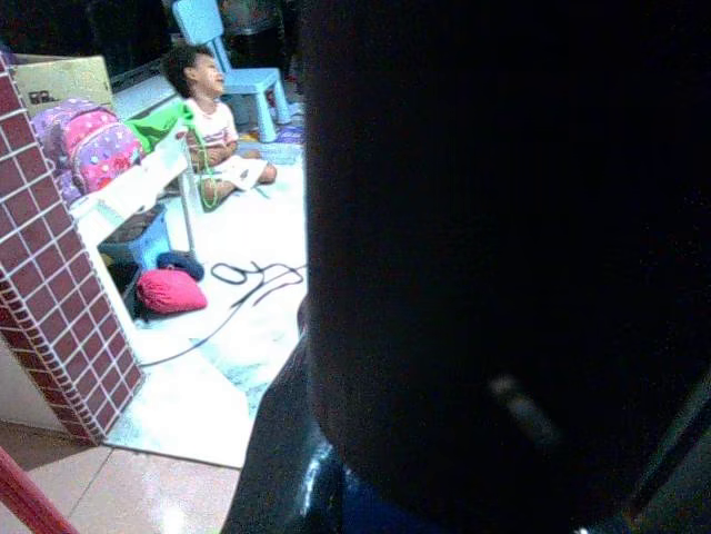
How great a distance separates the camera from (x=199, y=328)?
1176 mm

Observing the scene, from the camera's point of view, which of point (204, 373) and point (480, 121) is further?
point (204, 373)

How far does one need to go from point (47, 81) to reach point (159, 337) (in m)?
0.63

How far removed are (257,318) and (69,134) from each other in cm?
59.7

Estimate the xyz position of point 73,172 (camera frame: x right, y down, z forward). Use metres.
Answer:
(-0.553, -0.177, 0.881)

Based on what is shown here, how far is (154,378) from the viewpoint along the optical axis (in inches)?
41.28

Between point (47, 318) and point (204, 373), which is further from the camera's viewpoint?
point (204, 373)

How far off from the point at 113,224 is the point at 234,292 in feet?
1.32

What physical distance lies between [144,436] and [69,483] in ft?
0.48

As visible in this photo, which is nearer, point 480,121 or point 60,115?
point 480,121

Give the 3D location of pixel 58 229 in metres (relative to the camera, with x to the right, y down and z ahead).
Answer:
(-0.508, -0.057, 0.767)

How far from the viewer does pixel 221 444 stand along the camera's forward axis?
0.91 m

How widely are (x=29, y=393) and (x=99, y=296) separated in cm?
22.5

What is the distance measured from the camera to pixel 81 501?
0.83m

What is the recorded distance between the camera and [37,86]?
0.94 meters

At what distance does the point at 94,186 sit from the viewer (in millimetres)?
915

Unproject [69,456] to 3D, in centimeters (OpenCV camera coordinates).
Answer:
(-57.3, 39.1, 90.0)

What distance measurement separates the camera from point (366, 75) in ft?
0.17

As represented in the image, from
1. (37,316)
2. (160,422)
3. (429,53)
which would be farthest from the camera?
(160,422)

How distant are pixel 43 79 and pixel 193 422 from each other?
0.80 m

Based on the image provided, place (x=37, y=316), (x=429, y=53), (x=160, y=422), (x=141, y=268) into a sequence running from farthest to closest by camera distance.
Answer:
(x=141, y=268)
(x=160, y=422)
(x=37, y=316)
(x=429, y=53)

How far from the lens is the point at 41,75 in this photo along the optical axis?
946 mm

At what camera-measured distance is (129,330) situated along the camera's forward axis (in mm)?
1023
